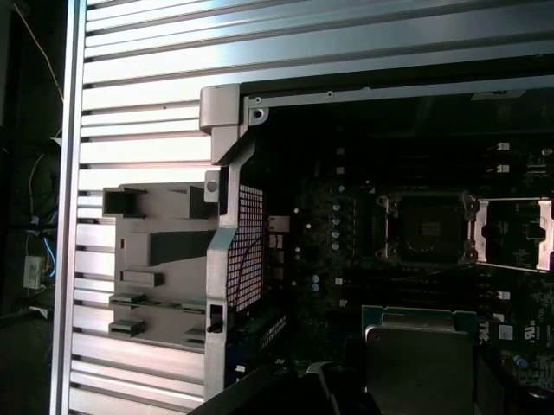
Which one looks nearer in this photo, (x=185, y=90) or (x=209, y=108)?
(x=209, y=108)

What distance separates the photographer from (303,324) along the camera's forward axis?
296mm

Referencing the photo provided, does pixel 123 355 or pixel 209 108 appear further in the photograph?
pixel 123 355

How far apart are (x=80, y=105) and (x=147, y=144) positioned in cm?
9.5

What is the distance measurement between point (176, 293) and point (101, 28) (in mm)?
300

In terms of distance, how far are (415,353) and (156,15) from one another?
39.4 centimetres

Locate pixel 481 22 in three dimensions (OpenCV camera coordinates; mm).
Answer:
(173, -161, 287)

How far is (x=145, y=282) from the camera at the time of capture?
32.1 centimetres

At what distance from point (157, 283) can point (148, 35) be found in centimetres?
25.8

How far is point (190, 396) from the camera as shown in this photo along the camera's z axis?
0.345 metres

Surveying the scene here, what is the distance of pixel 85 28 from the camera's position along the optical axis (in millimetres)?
377

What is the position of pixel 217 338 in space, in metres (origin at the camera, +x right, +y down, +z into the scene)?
(-0.033, 0.071, 0.193)

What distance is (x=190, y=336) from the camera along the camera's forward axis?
0.306m

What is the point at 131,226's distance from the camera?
0.337 metres

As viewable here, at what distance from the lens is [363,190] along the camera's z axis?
0.953ft

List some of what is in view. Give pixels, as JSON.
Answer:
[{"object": "socket", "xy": [430, 226]}]

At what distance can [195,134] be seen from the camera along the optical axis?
1.123ft
